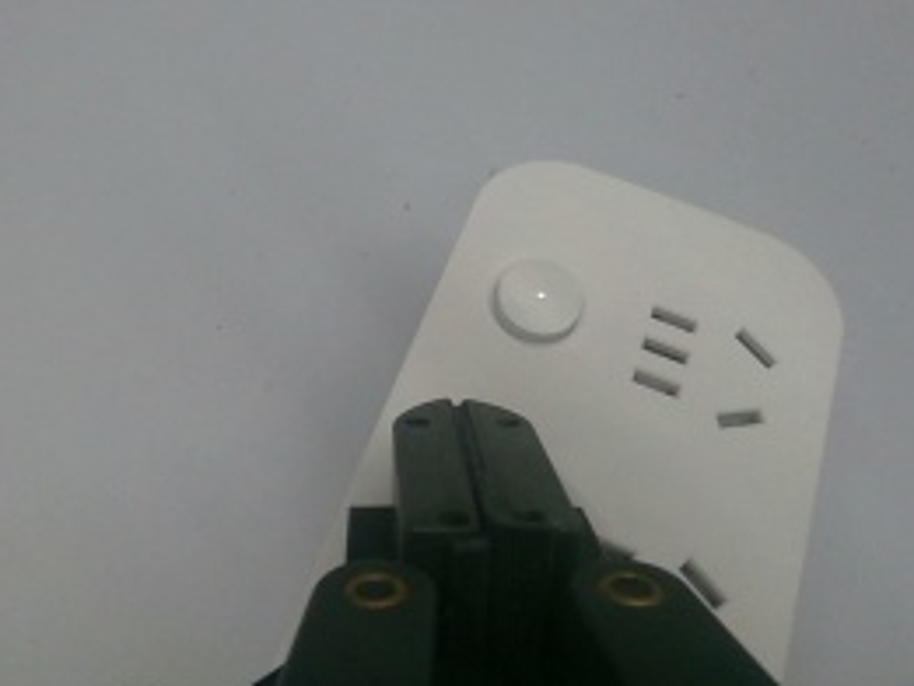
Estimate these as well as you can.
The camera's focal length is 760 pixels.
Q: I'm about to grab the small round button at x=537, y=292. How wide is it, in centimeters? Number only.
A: 1.5
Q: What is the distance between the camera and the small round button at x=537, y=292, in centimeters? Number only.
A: 12.6
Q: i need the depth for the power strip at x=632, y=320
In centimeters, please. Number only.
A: 12.7
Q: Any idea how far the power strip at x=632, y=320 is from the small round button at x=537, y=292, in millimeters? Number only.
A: 17
